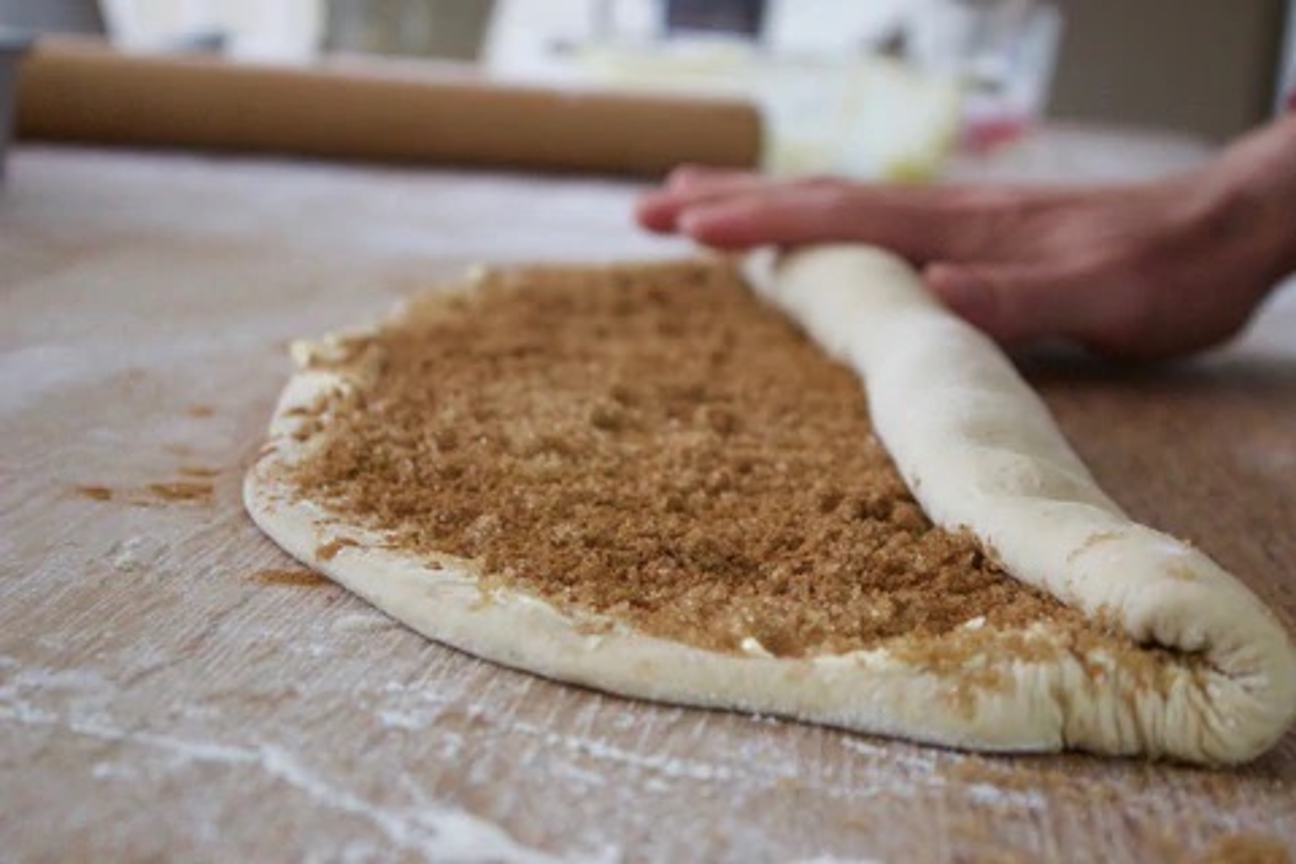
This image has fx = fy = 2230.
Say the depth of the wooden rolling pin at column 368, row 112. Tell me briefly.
Its depth is about 114.8 centimetres.

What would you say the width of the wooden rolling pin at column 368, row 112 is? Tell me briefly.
Something like 4.2 centimetres.

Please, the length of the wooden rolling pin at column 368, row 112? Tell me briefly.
Maybe 38.0 centimetres.

